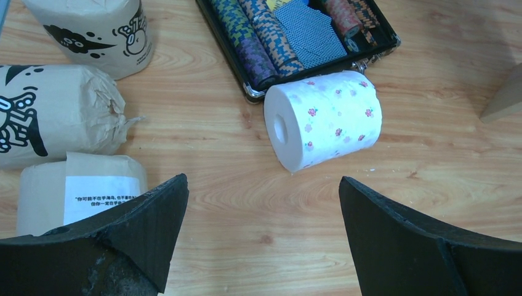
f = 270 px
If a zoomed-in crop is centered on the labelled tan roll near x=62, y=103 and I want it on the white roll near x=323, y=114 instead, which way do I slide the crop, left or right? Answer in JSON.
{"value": "right"}
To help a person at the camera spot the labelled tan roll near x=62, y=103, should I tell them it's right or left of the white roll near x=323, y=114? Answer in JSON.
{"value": "left"}
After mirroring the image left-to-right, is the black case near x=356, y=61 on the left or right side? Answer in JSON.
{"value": "left"}
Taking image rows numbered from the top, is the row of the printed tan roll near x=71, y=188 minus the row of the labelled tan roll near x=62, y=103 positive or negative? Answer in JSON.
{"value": "positive"}
